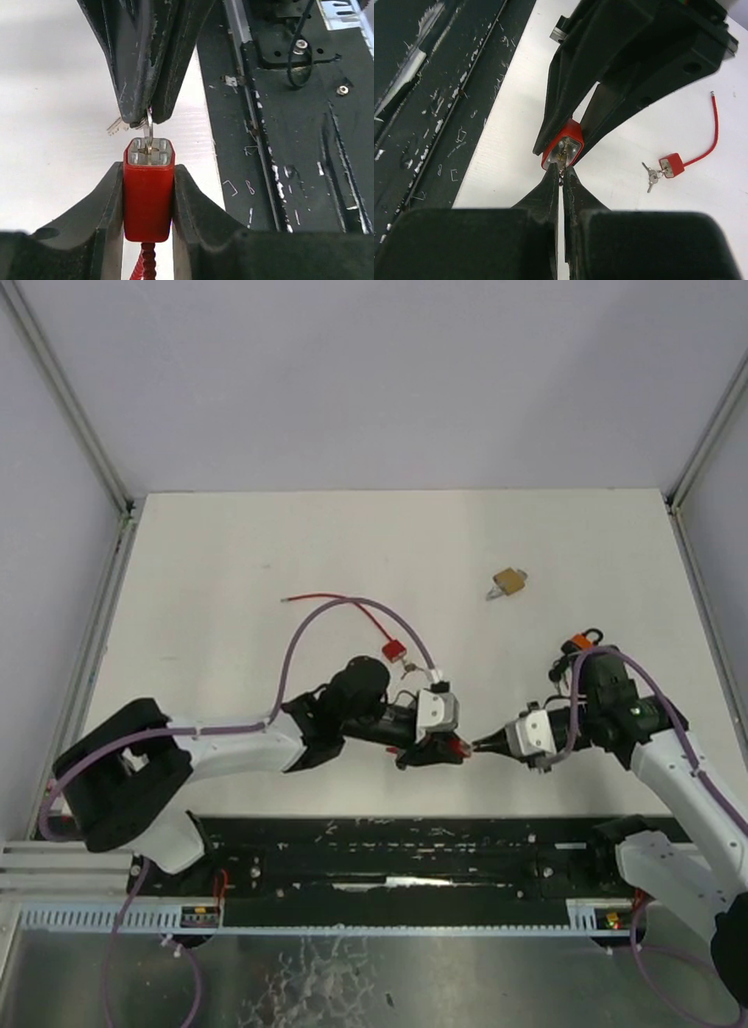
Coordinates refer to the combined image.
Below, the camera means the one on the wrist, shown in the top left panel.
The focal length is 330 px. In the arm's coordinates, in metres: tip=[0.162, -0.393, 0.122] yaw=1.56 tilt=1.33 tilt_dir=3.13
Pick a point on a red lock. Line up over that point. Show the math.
Red lock: at (149, 191)
Where the gripper would land: (148, 169)
Error right in the picture ≈ 0.000 m
Error up in the picture ≈ -0.017 m
Picture right, in the arm's axes = (cos(yaw), sin(yaw)) = (cos(1.56), sin(1.56)) = (0.011, 1.000)
Picture up, in the arm's axes = (-sin(yaw), cos(yaw)) = (-1.000, 0.011)
Move = error right × picture right + error up × picture up = 0.000 × (0.011, 1.000) + (-0.017) × (-1.000, 0.011) = (0.017, 0.000) m
New position = tip + move = (0.162, -0.393) + (0.017, 0.000) = (0.179, -0.393) m
Length of the move = √(0.017² + 0.000²) = 0.017 m
Lined up to begin with (within 0.02 m)? 0.017 < 0.02, so yes
